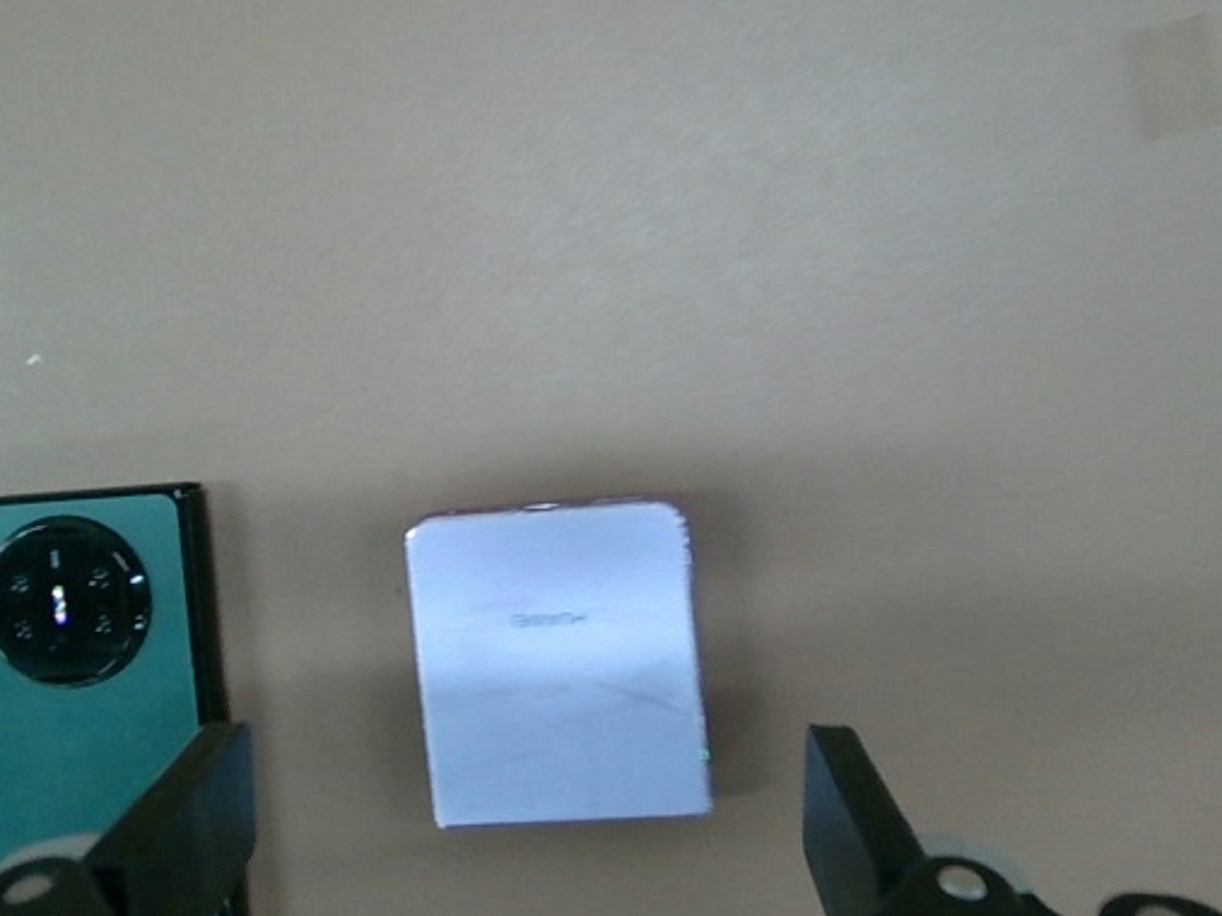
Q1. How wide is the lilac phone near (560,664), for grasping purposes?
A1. 7.5 cm

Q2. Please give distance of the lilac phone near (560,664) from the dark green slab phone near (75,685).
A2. 13.4 cm

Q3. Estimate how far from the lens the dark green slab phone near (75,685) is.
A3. 25.5 cm

